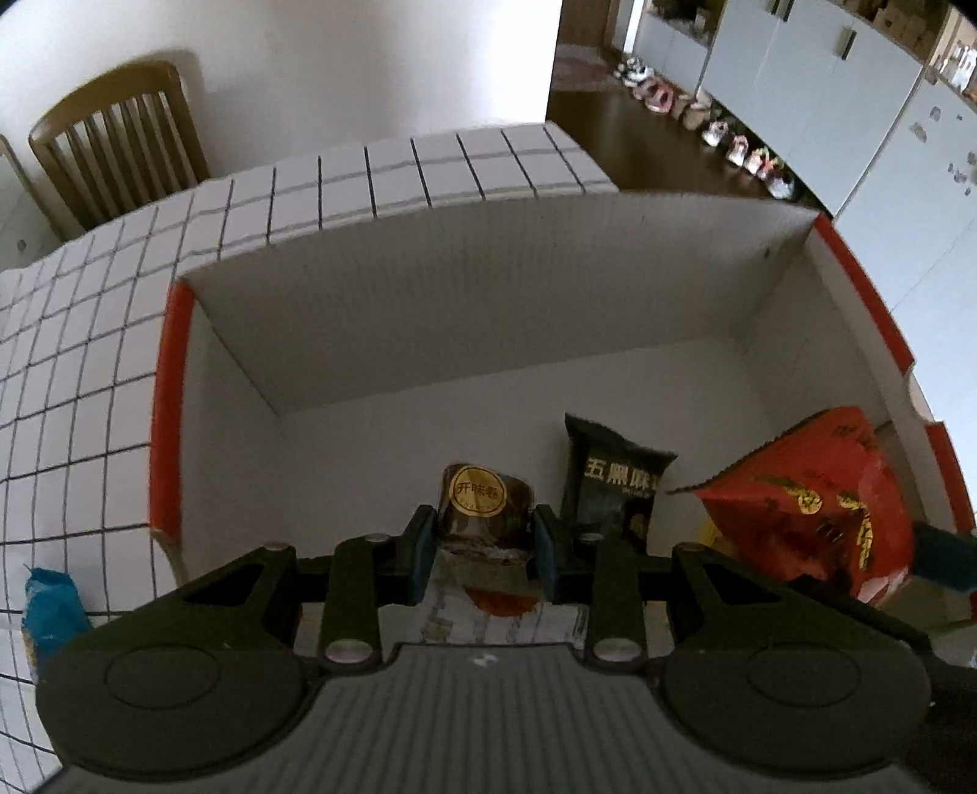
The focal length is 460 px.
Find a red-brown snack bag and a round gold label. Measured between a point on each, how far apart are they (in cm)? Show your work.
Red-brown snack bag: at (812, 502), depth: about 10.6 cm
Round gold label: at (476, 489), depth: about 14.7 cm
Offset in the image plane: about 9.8 cm
Depth offset = 14.7 - 10.6 = 4.1 cm
Total distance = sqrt(offset in the image plane^2 + depth offset^2) = sqrt(9.8^2 + 4.1^2) = 10.6 cm
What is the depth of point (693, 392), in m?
0.24
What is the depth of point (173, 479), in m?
0.10
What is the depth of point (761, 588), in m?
0.07
